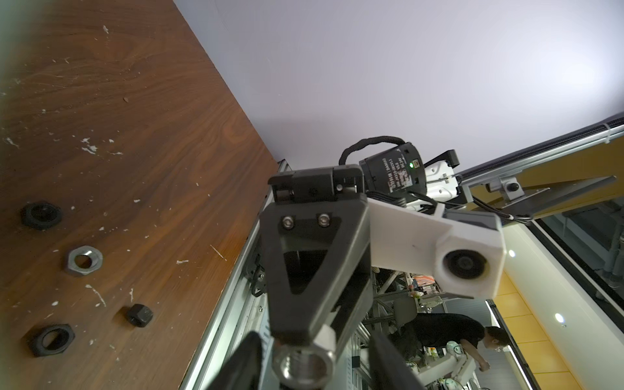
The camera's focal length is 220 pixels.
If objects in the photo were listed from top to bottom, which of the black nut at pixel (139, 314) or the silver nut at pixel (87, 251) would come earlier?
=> The silver nut.
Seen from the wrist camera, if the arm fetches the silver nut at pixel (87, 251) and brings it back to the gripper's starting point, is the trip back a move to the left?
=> No.
